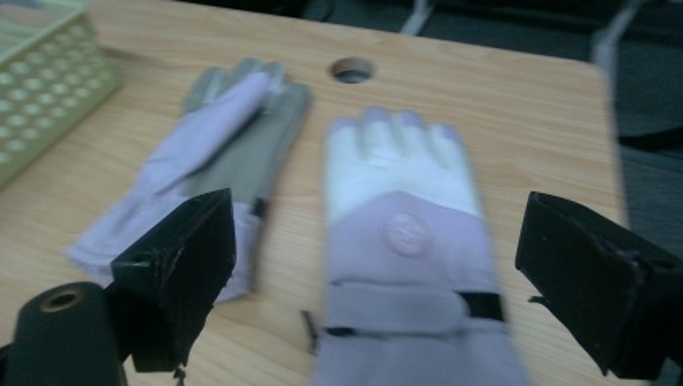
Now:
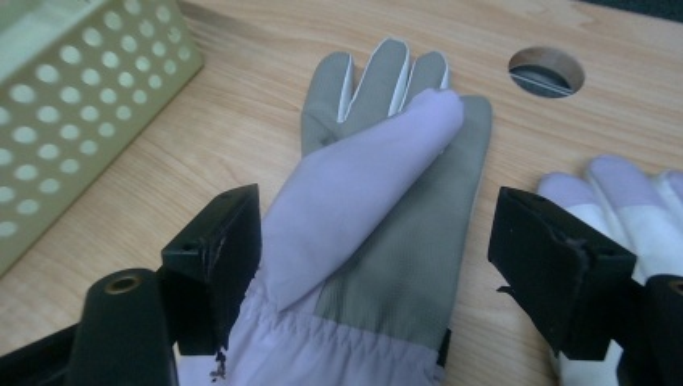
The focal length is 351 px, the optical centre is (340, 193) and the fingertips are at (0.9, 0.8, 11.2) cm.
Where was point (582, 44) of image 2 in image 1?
[377, 53]
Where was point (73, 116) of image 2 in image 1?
[21, 109]
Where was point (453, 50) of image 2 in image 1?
[294, 63]
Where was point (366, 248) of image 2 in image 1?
[215, 163]
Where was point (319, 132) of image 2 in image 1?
[192, 108]
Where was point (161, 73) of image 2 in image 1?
[88, 86]
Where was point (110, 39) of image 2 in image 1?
[47, 60]
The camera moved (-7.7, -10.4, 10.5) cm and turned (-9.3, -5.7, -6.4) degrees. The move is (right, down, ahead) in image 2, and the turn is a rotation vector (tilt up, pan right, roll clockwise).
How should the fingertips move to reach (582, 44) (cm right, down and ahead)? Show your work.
In image 1: (377, 53)
Lens distortion: small
Without the rotation = (377, 53) rotated by (9.3, 5.7, 6.4) degrees = (438, -14)
Parallax in x = 438 - 582 = -144 px
Pixels from centre = 438 - 340 = 98 px
Depth = (focal length * move right - pixels from centre * move ahead) / parallax = (351 * (-7.7) - 98 * 10.5) / (-144) = (-2702.7 - 1029) / (-144) = -3731.7 / (-144) = 25.9 cm
Right of the camera ≈ 18.1 cm
Down from the camera ≈ -11.2 cm
Offset = (right, down, depth) - fingertips = (18.1, -11.2, 25.9) - (0.9, 0.8, 11.2) = (17.2, -12.0, 14.7) cm
Between the fingers? no
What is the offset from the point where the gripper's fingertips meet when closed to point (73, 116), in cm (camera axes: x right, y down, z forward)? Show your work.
In image 1: (21, 109)
Lens distortion: small
Without the rotation = (21, 109) rotated by (9.3, 5.7, 6.4) degrees = (77, 22)
Parallax in y = 22 - 116 = -94 px
Pixels from centre = 22 - 193 = -171 px
Depth = (focal length * move down - pixels from centre * move ahead) / parallax = (351 * (-10.4) - (-171) * 10.5) / (-94) = (-3650.4 - (-1795.5)) / (-94) = -1854.9 / (-94) = 19.7 cm
Right of the camera ≈ -15.2 cm
Down from the camera ≈ -4.4 cm
Offset = (right, down, depth) - fingertips = (-15.2, -4.4, 19.7) - (0.9, 0.8, 11.2) = (-16.1, -5.2, 8.5) cm
Between the fingers? no
